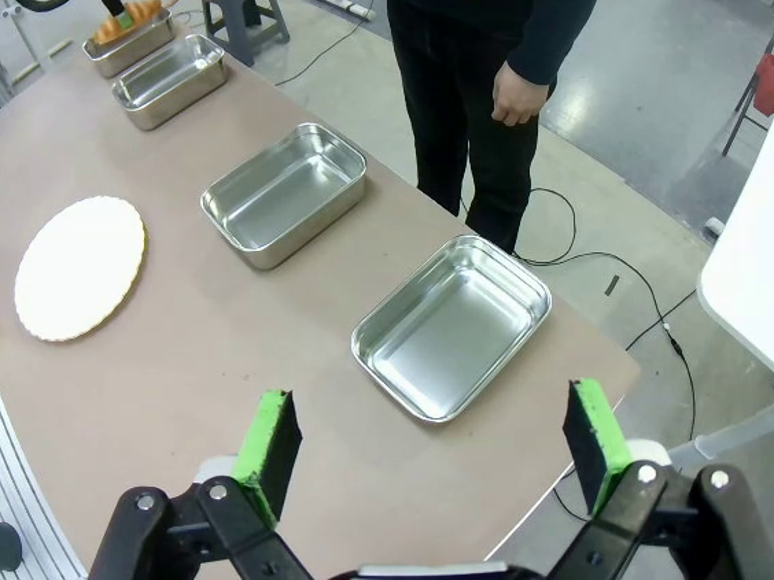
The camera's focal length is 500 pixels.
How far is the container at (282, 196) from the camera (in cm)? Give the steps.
Real size ≈ 18.9 cm
Edges: (227, 237), (350, 145)
Size in the image = √((350 − 227)² + (237 − 145)²) = 154 px
Depth = focal length × real size / size in the image = 500 × 18.9 / 154 = 61.4 cm
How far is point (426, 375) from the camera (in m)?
0.494
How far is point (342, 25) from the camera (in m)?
2.381
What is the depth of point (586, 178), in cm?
177.6
